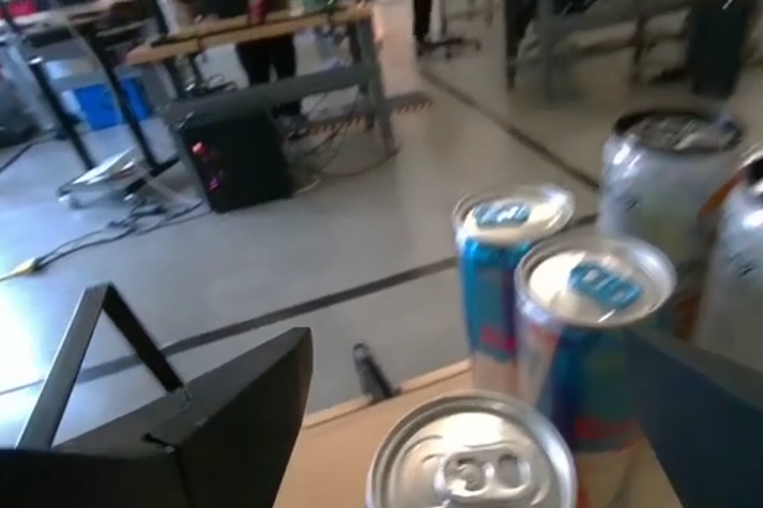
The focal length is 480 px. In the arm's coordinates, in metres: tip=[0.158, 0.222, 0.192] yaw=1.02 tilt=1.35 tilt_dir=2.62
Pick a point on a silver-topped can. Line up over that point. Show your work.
Silver-topped can: pixel (468, 466)
Where the gripper would land: (482, 459)
Offset right in the picture ≈ -0.004 m
Offset up in the picture ≈ -0.001 m
Picture right, in the arm's axes = (cos(yaw), sin(yaw)) = (cos(1.02), sin(1.02)) = (0.523, 0.852)
Picture up, in the arm's axes = (-sin(yaw), cos(yaw)) = (-0.852, 0.523)
Move = offset right × picture right + offset up × picture up = -0.004 × (0.523, 0.852) + (-0.001) × (-0.852, 0.523) = (-0.001, -0.004) m
Goal = tip + move = (0.158, 0.222) + (-0.001, -0.004) = (0.157, 0.218) m
Distance to move = √((-0.001)² + (-0.004)²) = 0.004 m
Lined up before moving (within 0.02 m)? 0.004 < 0.02, so yes
